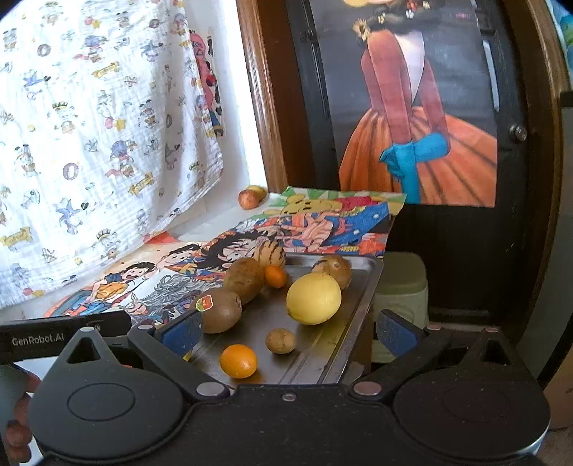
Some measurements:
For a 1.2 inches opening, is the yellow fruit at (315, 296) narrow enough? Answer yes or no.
no
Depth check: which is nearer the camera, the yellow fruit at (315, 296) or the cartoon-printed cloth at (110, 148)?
the yellow fruit
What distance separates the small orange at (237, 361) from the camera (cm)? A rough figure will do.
22 centimeters
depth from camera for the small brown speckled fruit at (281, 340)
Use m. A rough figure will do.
0.24 meters
